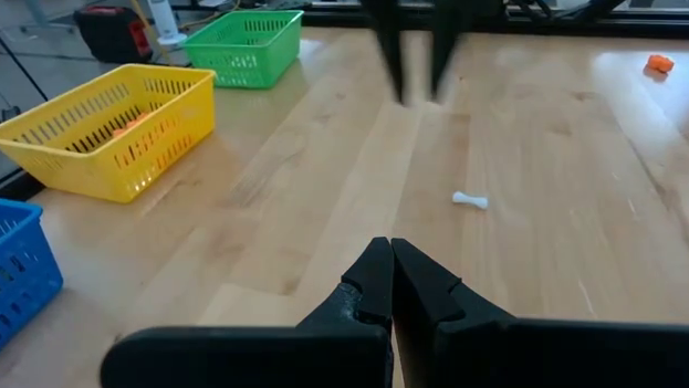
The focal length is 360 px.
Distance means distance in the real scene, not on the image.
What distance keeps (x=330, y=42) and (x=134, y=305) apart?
18.80 inches

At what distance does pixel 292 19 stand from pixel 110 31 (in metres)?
3.037

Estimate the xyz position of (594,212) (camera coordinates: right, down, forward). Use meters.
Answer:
(0.179, 0.013, 0.250)

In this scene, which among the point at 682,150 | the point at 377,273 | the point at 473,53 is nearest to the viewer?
the point at 377,273

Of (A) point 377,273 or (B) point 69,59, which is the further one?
(B) point 69,59

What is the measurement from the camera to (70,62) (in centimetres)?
298.8

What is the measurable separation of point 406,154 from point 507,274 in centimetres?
14.1

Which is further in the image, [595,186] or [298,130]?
[298,130]

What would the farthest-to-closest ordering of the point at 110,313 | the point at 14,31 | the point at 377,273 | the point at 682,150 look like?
the point at 14,31 > the point at 682,150 > the point at 110,313 > the point at 377,273

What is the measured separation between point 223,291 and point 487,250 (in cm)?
16.7

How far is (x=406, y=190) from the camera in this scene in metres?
0.281

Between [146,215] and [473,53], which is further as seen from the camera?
[473,53]

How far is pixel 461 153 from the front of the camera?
0.315m

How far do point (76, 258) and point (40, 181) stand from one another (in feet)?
0.358

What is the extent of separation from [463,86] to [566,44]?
222mm

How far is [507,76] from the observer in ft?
1.422

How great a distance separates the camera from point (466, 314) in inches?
2.36

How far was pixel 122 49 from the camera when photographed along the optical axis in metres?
2.830

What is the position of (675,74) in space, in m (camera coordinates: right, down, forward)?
(0.391, -0.142, 0.415)

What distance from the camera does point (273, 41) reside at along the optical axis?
417mm

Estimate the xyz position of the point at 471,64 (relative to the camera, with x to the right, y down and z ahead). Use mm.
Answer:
(167, -169, 467)

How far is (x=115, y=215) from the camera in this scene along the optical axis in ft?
0.907

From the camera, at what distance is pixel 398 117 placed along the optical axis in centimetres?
37.1
